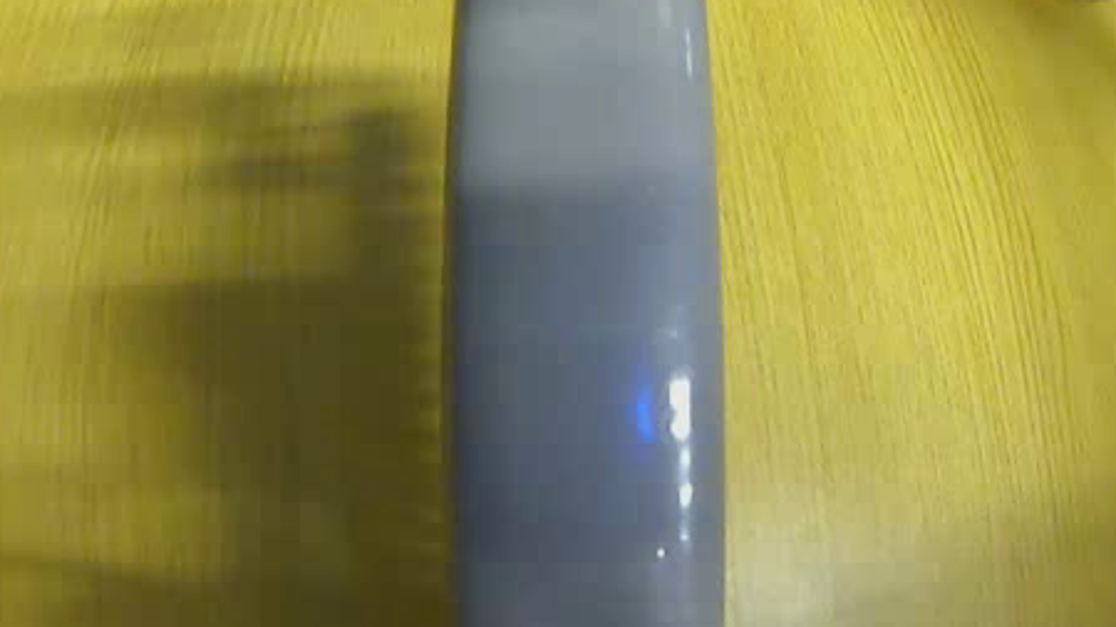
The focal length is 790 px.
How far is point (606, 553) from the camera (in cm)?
8.9
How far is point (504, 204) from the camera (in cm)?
9.6
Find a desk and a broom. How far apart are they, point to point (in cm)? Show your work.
Desk: at (3, 157), depth: about 15.4 cm
Broom: at (586, 330), depth: about 9.3 cm
Offset in the image plane: about 15.4 cm
Depth offset = 15.4 - 9.3 = 6.1 cm
Straight-line distance = sqrt(offset in the image plane^2 + depth offset^2) = sqrt(15.4^2 + 6.1^2) = 16.6 cm
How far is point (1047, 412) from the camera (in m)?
0.206
